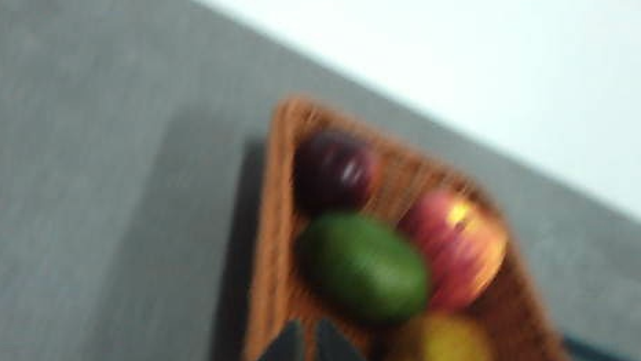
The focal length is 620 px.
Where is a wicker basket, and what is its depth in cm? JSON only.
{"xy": [273, 270], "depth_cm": 29.0}
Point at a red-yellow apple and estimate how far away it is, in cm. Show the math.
Location: (454, 247)
Opposite edges: (438, 189), (477, 296)
Span in pixels = sqrt((477 - 438)^2 + (296 - 189)^2) = 114 px
Actual span: about 7.4 cm
Depth = focal length * actual span / span in pixels = 620 * 7.4 / 114 = 40.2 cm
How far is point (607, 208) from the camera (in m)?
0.858
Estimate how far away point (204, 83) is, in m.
0.551
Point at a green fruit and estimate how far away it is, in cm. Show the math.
Location: (363, 267)
Opposite edges: (302, 233), (425, 305)
Span in pixels = sqrt((425 - 302)^2 + (305 - 233)^2) = 143 px
Actual span: about 8.3 cm
Depth = focal length * actual span / span in pixels = 620 * 8.3 / 143 = 36.0 cm
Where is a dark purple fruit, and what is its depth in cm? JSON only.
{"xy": [334, 171], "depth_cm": 41.1}
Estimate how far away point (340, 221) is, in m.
0.366
